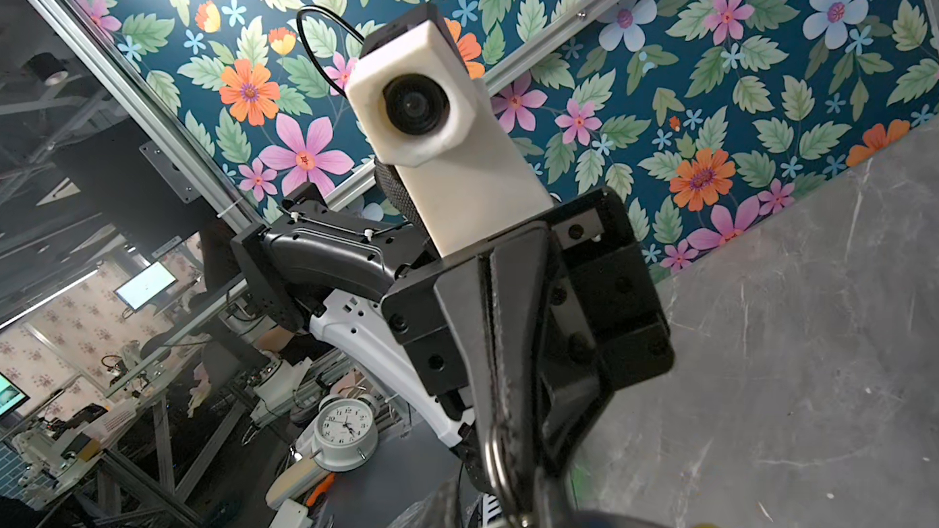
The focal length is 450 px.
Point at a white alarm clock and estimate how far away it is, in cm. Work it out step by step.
Pixel: (344, 421)
Edge pixels: (314, 434), (377, 434)
Size in the image = 377 − 314 = 63 px
Physical size ≈ 10.9 cm
Depth = focal length × physical size / size in the image = 450 × 10.9 / 63 = 77.9 cm
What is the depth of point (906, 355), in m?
0.420
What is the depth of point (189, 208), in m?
0.828
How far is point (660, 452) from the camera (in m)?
0.494
